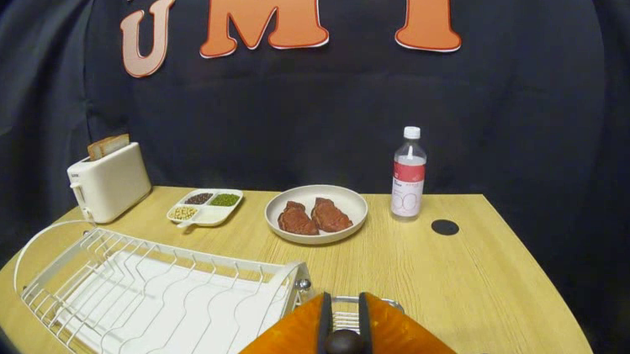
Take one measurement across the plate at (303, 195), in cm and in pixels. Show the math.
Real span ≈ 18.7 cm
Opposite edges: (266, 218), (367, 211)
Apparent span = √((367 − 266)² + (218 − 211)²) = 101 px
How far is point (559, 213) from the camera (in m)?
0.62
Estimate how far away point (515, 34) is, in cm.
45.3
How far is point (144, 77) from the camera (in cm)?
62.1
